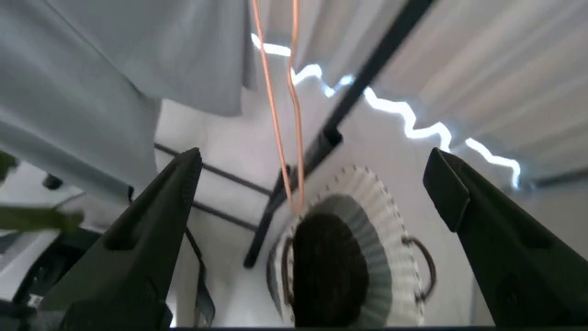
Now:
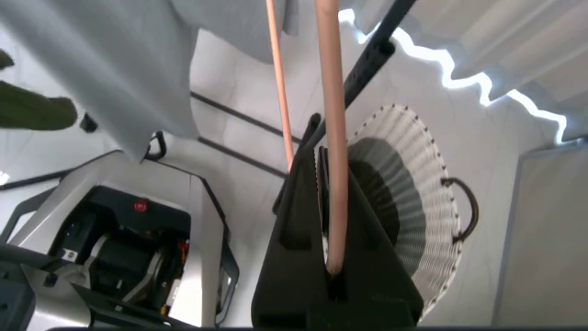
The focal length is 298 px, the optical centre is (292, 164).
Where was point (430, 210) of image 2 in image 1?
[394, 266]
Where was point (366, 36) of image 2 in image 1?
[332, 89]
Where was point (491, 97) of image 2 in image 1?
[451, 146]
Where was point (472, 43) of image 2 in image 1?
[429, 98]
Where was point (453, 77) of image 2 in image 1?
[414, 128]
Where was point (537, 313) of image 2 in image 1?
out of view
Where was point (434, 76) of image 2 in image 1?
[397, 127]
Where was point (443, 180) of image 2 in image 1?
[403, 240]
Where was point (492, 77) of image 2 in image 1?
[450, 128]
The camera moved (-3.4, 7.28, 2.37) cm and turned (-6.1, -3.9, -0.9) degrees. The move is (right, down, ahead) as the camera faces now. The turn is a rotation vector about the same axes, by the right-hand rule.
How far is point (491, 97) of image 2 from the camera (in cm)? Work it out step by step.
Same point in image 1: (451, 146)
Lens distortion: small
With the camera's turn undone = (451, 146) rotated by (6.1, 3.9, 0.9) degrees = (481, 115)
Shift in y = 115 - 97 = 18 px
Pixels from centre = 115 - 164 = -49 px
Depth = (focal length * move down - pixels from centre * move ahead) / shift = (298 * 7.28 - (-49) * 2.37) / 18 = (2169.44 - (-116.13)) / 18 = 2285.57 / 18 = 127.0 cm
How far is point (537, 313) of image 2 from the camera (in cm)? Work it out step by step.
Same point in image 1: out of view, so can't triangulate
Depth by eye ~ 96.0 cm
